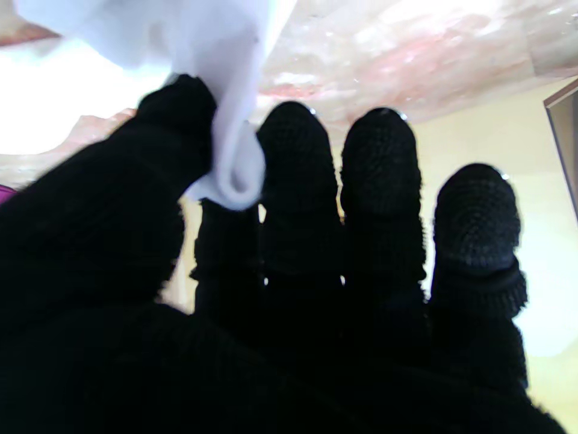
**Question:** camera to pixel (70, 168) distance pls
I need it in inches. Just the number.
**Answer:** 2.5

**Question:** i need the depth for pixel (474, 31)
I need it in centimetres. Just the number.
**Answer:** 20.4

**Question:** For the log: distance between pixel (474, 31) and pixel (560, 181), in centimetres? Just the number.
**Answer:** 29.6

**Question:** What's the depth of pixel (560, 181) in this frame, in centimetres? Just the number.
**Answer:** 39.0

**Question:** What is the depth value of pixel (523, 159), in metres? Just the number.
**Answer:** 0.402

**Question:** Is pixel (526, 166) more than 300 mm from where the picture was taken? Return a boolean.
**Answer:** true

